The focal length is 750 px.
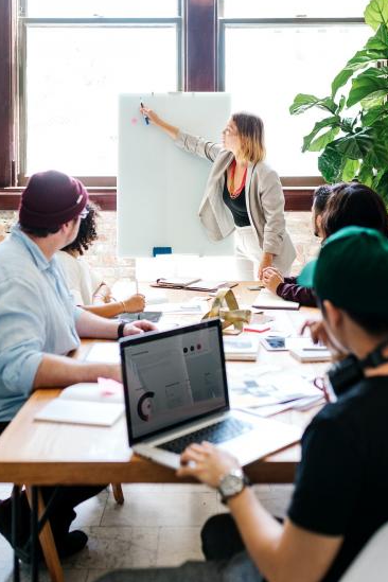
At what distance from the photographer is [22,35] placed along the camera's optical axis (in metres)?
5.28

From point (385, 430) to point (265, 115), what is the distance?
447 centimetres

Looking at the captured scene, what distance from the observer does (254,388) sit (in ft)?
6.80

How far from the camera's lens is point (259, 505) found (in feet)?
4.47

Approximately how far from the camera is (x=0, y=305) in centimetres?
207

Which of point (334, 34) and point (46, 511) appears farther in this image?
point (334, 34)

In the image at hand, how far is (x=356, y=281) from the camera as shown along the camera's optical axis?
124cm

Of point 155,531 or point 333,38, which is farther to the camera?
point 333,38

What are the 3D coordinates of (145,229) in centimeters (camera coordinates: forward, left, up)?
(500, 32, 41)

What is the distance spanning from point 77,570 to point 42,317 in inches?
35.6

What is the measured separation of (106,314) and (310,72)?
312 cm

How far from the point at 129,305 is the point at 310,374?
100 cm

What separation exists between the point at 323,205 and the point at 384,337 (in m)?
1.87

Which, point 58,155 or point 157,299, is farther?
point 58,155

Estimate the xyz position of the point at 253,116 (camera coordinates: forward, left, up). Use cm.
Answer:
(429, -35, 101)

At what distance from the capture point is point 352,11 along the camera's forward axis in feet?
17.4

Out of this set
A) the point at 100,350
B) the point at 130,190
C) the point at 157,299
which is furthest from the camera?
the point at 130,190

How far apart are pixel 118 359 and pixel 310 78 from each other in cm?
362

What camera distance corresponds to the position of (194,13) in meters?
5.18

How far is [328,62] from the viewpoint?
5327 mm

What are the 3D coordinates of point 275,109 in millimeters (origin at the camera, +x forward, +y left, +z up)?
(5352, -585, 1306)

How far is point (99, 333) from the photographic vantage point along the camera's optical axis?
2.66 m

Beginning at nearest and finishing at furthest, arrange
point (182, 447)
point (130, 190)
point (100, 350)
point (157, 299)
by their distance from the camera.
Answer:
point (182, 447), point (100, 350), point (157, 299), point (130, 190)
